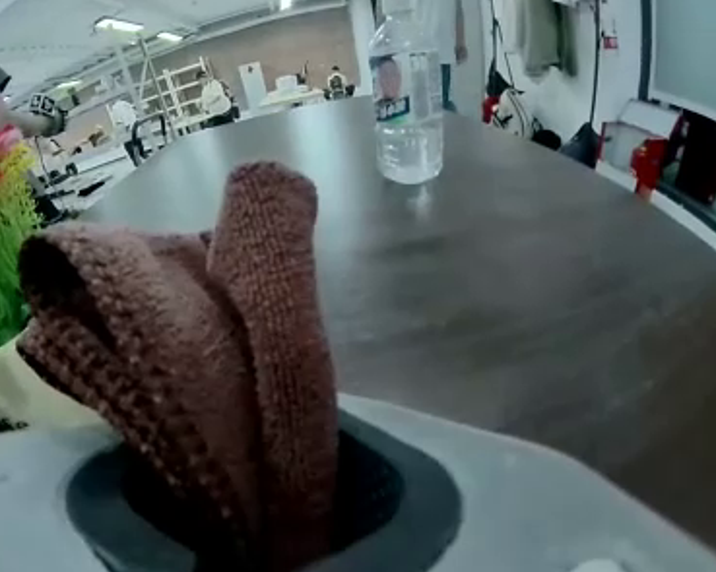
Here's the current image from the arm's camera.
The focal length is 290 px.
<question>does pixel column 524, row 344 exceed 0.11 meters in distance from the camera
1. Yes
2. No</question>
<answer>1</answer>
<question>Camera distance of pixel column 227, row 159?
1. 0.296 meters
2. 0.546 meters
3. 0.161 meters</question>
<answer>2</answer>
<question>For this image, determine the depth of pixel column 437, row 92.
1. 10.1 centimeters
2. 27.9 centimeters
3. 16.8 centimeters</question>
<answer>2</answer>
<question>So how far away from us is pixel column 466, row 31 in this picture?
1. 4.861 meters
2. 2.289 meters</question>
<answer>2</answer>
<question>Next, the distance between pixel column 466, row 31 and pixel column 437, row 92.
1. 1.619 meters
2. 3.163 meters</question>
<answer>2</answer>
